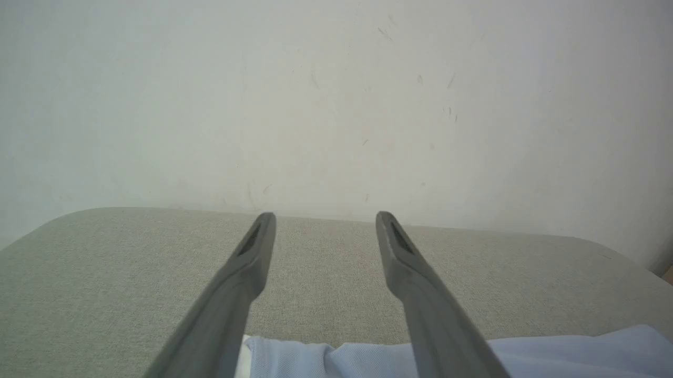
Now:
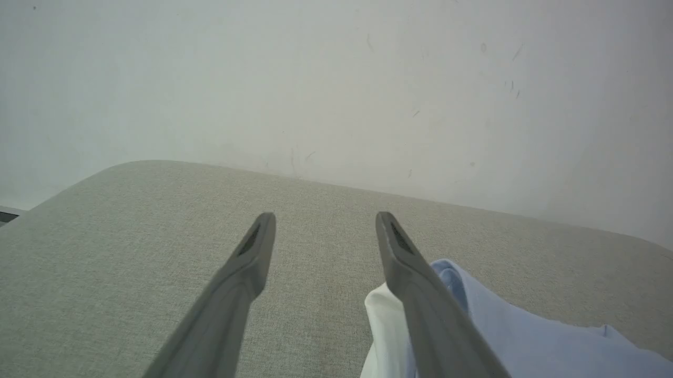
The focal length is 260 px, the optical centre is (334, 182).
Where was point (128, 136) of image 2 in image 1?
[70, 183]
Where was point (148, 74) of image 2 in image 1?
[88, 119]
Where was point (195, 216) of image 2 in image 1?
[137, 274]
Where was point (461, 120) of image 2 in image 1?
[408, 144]
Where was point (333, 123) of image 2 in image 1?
[287, 155]
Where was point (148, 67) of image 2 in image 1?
[87, 111]
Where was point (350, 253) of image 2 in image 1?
[301, 297]
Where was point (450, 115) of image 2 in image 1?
[397, 140]
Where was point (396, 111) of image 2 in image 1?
[347, 140]
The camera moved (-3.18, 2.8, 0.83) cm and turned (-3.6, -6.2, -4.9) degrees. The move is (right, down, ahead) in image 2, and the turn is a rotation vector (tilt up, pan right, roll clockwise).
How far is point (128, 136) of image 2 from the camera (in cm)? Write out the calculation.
Same point in image 1: (70, 183)
Lens distortion: too large to triangulate
Depth by eye ≈ 61.6 cm
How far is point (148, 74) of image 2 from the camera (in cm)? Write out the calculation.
Same point in image 1: (88, 119)
Lens distortion: too large to triangulate
Depth by eye ≈ 54.0 cm
